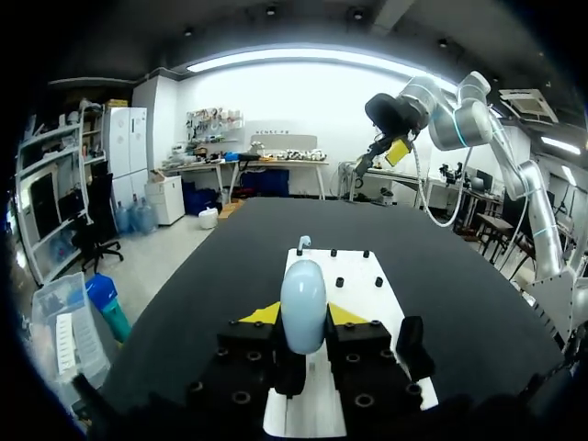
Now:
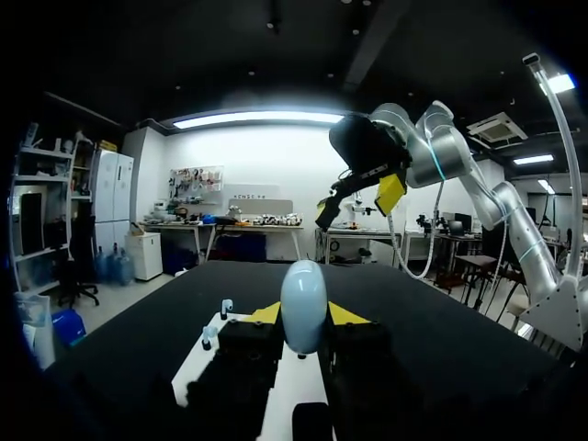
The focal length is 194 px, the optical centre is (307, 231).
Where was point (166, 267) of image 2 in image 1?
[189, 209]
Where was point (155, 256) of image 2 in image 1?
[177, 200]
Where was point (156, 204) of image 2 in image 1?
[174, 148]
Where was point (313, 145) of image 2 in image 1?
[340, 83]
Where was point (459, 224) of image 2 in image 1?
[480, 182]
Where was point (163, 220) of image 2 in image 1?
[182, 163]
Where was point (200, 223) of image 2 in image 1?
[222, 161]
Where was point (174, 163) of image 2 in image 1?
[190, 106]
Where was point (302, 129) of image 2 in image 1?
[327, 66]
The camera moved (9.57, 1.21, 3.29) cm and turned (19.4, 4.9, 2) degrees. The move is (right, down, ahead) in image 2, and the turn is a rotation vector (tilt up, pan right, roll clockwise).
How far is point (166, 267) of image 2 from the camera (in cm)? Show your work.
In image 1: (189, 209)
Lens distortion: too large to triangulate
Depth ~ 228.3 cm
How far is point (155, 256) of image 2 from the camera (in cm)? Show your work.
In image 1: (177, 200)
Lens distortion: too large to triangulate
Depth ~ 208.4 cm
